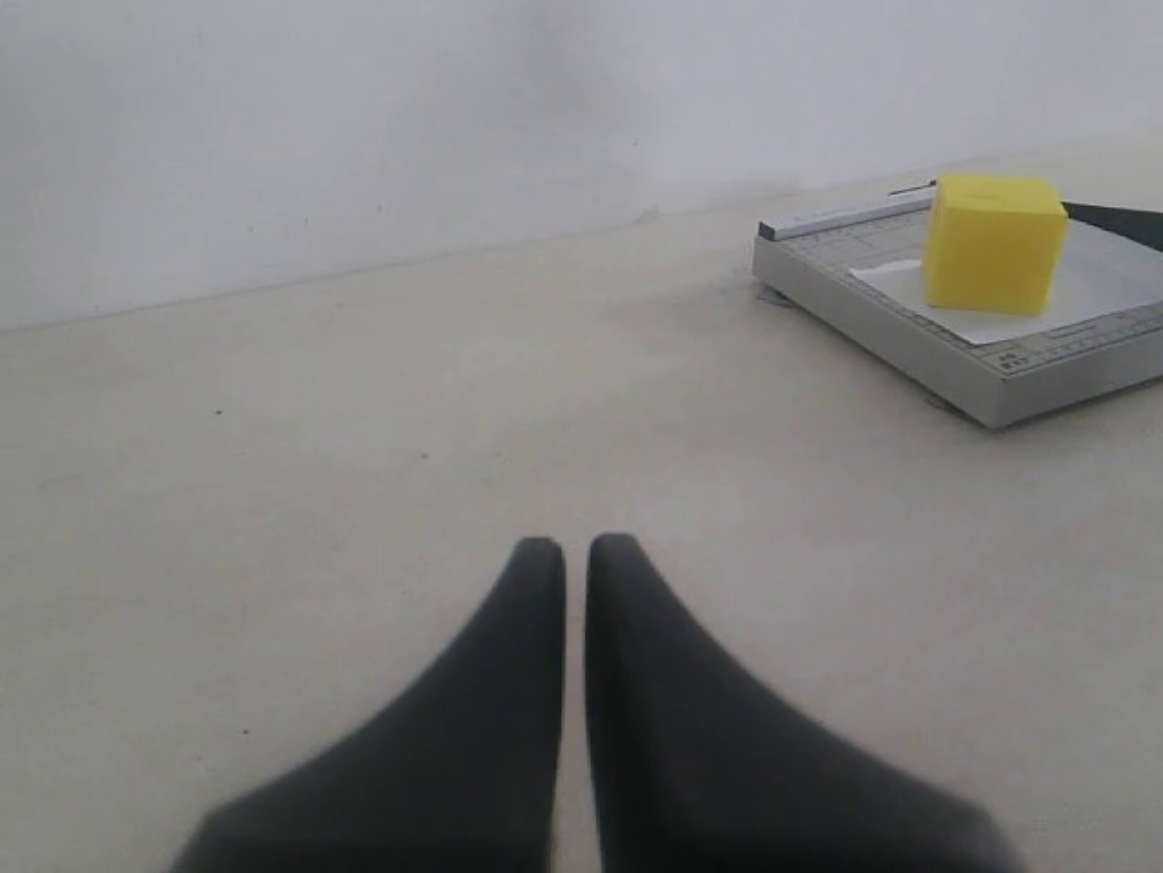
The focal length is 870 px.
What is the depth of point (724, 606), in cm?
36.6
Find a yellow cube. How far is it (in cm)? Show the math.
Pixel: (994, 226)
Endpoints: (988, 309), (1001, 177)
Apparent size = sqrt((1001 - 988)^2 + (309 - 177)^2) = 133 px
True size ≈ 7.9 cm
Depth = focal length * true size / apparent size = 870 * 7.9 / 133 = 51.7 cm
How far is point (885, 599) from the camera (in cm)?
36.8
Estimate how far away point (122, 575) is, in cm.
39.0
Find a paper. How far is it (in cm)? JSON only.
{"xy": [1109, 273], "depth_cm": 54.3}
